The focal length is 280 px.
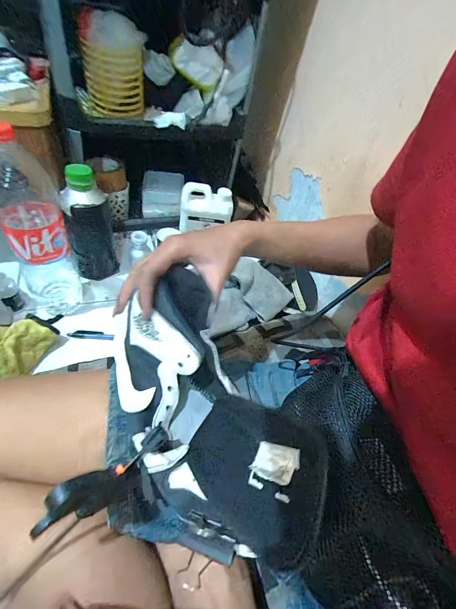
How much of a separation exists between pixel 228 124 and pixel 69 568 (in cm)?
80.8

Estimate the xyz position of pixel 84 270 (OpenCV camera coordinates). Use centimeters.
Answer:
(-31.2, -7.4, 61.8)

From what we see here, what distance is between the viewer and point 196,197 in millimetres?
680

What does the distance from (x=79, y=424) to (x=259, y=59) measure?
32.02 inches

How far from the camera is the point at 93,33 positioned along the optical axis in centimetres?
53.5

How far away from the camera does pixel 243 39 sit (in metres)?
0.620

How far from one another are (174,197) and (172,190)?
29 millimetres

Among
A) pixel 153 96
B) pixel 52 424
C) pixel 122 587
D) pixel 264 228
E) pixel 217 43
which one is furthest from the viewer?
pixel 153 96

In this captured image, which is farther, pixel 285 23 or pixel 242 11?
pixel 285 23

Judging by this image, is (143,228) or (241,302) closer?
(241,302)

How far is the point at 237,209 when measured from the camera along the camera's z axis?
2.731 ft

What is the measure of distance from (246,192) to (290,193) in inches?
5.82

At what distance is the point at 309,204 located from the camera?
0.693 meters

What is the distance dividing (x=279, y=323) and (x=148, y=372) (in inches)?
14.00

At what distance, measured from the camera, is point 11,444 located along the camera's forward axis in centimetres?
25.4

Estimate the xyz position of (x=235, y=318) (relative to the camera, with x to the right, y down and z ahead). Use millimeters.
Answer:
(16, 28, 586)

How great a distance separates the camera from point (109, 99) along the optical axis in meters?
0.586

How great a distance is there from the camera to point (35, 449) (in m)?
0.259

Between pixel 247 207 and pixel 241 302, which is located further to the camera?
pixel 247 207

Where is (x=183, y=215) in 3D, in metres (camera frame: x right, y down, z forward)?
(-0.106, -0.213, 0.684)

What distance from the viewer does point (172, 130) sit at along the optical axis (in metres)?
0.622

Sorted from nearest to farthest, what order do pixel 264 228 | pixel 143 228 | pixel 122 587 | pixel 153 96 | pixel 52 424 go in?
pixel 122 587 < pixel 52 424 < pixel 264 228 < pixel 153 96 < pixel 143 228
